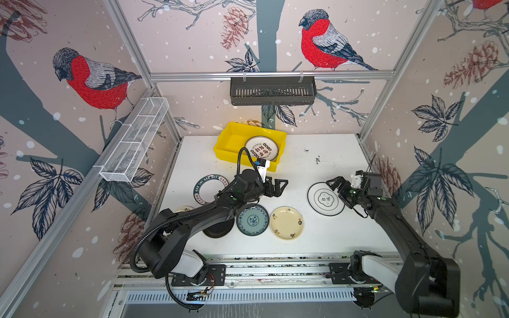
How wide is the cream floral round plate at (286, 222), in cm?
14.3
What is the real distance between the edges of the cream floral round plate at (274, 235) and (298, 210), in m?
0.158
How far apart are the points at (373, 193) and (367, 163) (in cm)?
51.5
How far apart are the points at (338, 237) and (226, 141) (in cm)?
79.3
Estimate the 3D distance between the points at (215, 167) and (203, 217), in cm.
62.1
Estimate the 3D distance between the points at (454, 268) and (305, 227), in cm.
51.8
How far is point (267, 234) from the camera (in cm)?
84.4
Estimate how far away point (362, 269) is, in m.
0.640
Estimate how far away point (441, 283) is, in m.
0.423
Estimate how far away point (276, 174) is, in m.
1.085
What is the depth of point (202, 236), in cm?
84.0
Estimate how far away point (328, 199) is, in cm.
95.6
